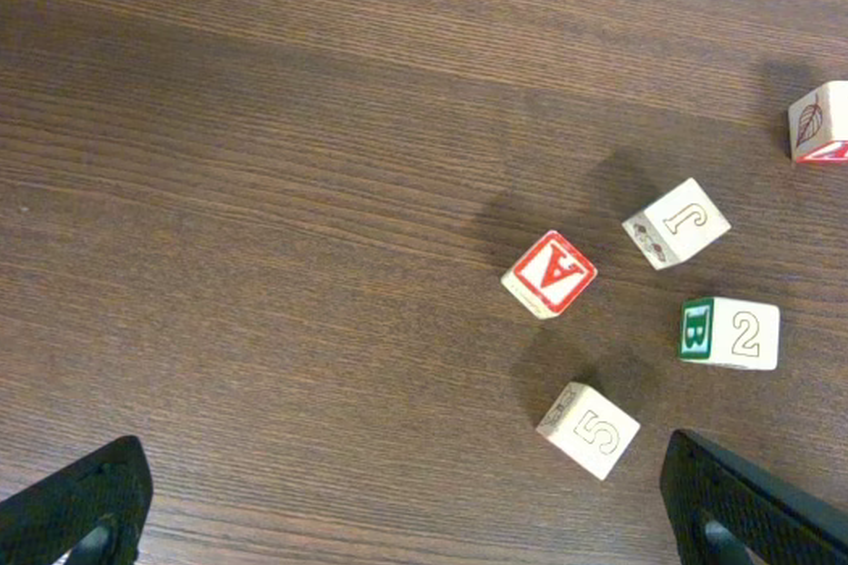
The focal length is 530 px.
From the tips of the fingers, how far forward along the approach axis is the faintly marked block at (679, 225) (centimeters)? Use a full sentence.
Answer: Measured along the approach axis, the fingertips are short of the faintly marked block at (679, 225) by 16.2 cm.
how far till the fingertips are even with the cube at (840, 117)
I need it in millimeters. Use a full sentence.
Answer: The remaining forward travel before the fingers are even with the cube at (840, 117) is 193 mm.
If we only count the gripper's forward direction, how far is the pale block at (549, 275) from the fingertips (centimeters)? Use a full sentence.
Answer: The axial distance from the jaws to the pale block at (549, 275) is 14.8 cm.
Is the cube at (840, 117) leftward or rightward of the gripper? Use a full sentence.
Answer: To bring the tool in line with the cube at (840, 117), nudge it right.
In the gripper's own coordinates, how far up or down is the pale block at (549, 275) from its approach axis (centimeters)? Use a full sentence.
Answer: The up/down move of the end effector in its own frame that lines it up with the pale block at (549, 275) is 3.3 cm down.
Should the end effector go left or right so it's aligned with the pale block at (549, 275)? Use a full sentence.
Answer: The lateral correction needed for the pale block at (549, 275) is to the right.
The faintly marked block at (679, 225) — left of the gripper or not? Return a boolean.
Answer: False
